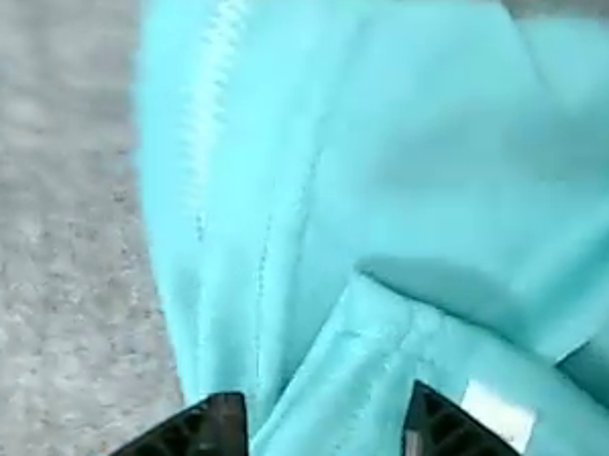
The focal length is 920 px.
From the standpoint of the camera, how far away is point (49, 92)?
0.587ft

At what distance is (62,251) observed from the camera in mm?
194

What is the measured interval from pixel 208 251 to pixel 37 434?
7.1cm

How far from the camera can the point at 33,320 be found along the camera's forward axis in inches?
7.92

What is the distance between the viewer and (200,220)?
17.9 centimetres

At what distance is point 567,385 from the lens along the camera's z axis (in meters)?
0.18

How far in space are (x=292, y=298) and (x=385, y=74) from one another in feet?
0.15

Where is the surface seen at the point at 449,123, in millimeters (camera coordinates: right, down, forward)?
(25, -18, 165)

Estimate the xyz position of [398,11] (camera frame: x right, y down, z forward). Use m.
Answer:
(0.016, -0.038, 0.165)

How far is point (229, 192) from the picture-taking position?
177mm

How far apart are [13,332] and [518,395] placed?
108mm

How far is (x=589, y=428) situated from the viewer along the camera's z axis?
183 millimetres

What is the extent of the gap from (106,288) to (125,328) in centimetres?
1.1

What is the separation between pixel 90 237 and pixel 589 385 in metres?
0.11

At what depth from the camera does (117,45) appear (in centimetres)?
17.5

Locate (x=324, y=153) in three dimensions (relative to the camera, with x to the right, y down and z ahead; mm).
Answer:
(4, -14, 171)

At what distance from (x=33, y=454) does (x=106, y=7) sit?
108 mm

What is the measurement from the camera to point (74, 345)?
204mm
